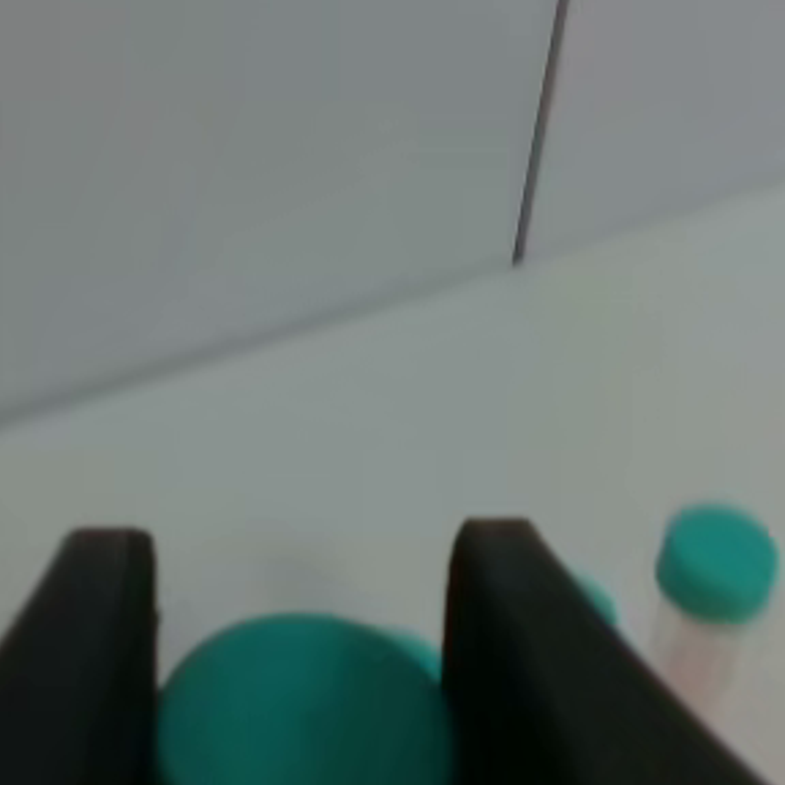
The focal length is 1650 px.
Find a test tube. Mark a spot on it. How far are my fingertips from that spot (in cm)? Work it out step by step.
Where the fingertips would meet: at (306, 643), depth ≈ 12.4 cm
Test tube: at (301, 778), depth ≈ 10.6 cm
Ahead = object depth − fingertip depth = 10.6 − 12.4 = -1.8 cm
Right of the fingertips ≈ -0.1 cm
Down from the fingertips ≈ 0.4 cm
Straight-line distance = √(ahead² + right² + down²) = √((-1.8)² + (-0.1)² + 0.4²) = 1.8 cm
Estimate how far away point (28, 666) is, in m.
0.098
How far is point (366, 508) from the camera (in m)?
0.462
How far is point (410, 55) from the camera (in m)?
0.474
